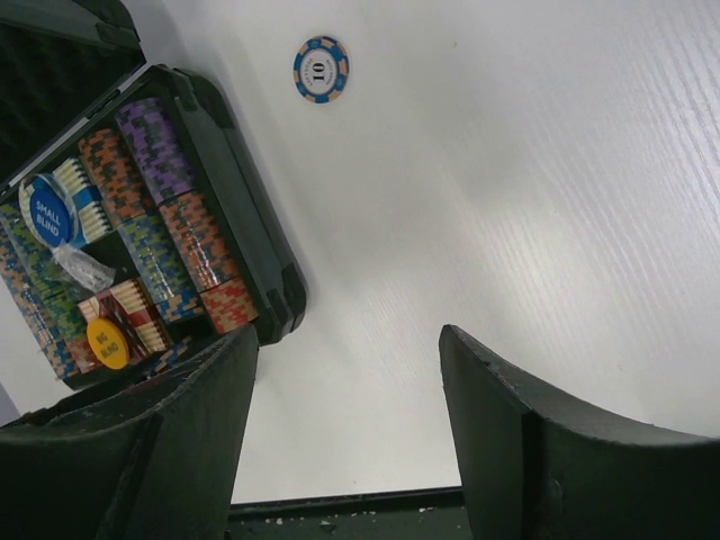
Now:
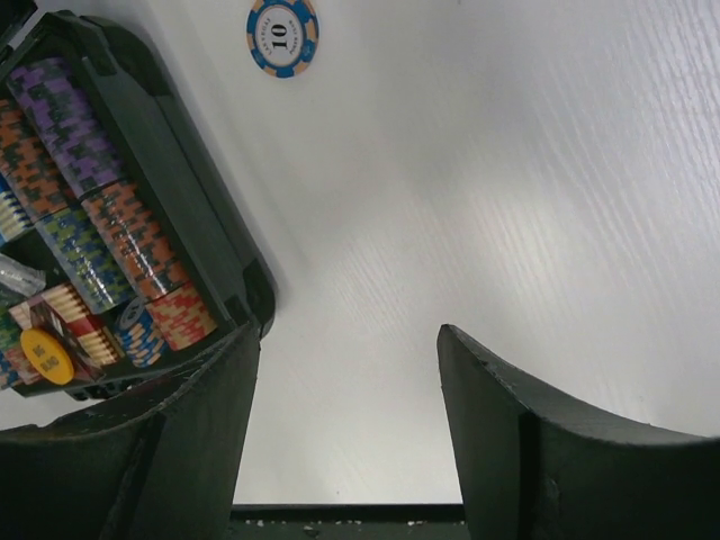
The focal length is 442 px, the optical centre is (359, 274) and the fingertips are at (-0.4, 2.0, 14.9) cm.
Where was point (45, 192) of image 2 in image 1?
[129, 201]
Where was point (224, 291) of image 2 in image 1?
[267, 285]
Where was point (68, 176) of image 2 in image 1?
[151, 186]
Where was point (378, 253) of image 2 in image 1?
[394, 257]
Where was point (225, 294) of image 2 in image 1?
[267, 286]
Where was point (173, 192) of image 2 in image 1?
[232, 202]
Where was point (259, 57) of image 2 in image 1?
[302, 88]
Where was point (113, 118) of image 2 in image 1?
[192, 143]
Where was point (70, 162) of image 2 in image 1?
[156, 175]
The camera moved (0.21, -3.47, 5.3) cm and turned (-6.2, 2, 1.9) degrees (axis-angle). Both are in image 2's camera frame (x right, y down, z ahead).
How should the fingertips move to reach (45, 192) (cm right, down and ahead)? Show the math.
In image 1: (129, 201)
Lens distortion: small
Corrected for the turn = (129, 201) rotated by (6.2, -2, -1.9) degrees = (100, 157)
Shift in x = 100 - 45 = 55 px
Pixels from centre = 100 - 359 = -259 px
Depth = (focal length × move right - pixels from centre × move ahead) / shift = (442 × 0.21 - (-259) × 5.3) / 55 = (92.82 - (-1372.7)) / 55 = 1465.52 / 55 = 26.6 cm
Right of the camera ≈ -19.2 cm
Down from the camera ≈ -4.9 cm
Offset = (right, down, depth) - fingertips = (-19.2, -4.9, 26.6) - (-0.4, 2.0, 14.9) = (-18.8, -6.9, 11.7) cm
Would closing now pinch that exact spot? no
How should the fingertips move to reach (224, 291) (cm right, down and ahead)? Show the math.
In image 1: (267, 285)
Lens distortion: small
Corrected for the turn = (267, 285) rotated by (6.2, -2, -1.9) degrees = (250, 240)
Shift in y = 240 - 291 = -51 px
Pixels from centre = 240 - 274 = -34 px
Depth = (focal length × move down - pixels from centre × move ahead) / shift = (442 × (-3.47) - (-34) × 5.3) / (-51) = (-1533.74 - (-180.2)) / (-51) = -1353.54 / (-51) = 26.5 cm
Right of the camera = (x - centre x) × depth / focal length = (224 - 359) × 26.5 / 442 = -8.1 cm
Down from the camera = (y - centre y) × depth / focal length = (291 - 274) × 26.5 / 442 = 1.0 cm
Offset = (right, down, depth) - fingertips = (-8.1, 1.0, 26.5) - (-0.4, 2.0, 14.9) = (-7.7, -1.0, 11.6) cm
Would closing now pinch that exact spot? no
